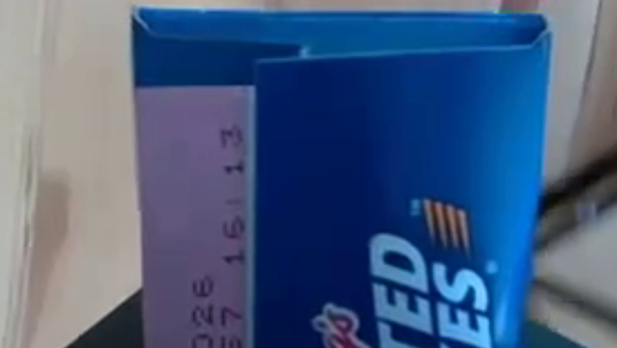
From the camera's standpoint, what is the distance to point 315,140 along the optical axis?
0.233 ft

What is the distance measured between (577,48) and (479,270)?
274mm

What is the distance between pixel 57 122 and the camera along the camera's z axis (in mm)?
273

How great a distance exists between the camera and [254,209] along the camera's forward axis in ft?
0.235

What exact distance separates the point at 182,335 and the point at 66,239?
0.221m

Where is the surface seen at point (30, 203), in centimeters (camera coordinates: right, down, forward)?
(-10.8, 1.1, 27.4)

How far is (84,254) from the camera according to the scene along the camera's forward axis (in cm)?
28.2

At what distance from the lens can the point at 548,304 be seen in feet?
0.927

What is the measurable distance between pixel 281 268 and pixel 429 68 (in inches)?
0.94

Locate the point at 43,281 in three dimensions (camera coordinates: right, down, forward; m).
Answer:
(-0.105, 0.043, 0.279)

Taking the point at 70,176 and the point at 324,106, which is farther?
the point at 70,176

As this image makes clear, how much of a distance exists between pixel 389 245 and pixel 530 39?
2.6 centimetres

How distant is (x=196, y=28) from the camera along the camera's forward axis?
0.071 metres

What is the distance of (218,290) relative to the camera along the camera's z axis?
0.073 metres

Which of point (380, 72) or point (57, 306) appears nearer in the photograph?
point (380, 72)

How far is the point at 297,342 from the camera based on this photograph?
0.073m

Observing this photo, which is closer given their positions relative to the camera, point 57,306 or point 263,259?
point 263,259

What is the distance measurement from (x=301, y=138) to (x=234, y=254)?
0.013m

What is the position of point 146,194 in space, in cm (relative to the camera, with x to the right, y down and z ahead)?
(-1.6, 0.2, 7.2)

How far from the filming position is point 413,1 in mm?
301

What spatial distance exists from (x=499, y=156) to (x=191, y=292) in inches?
1.31
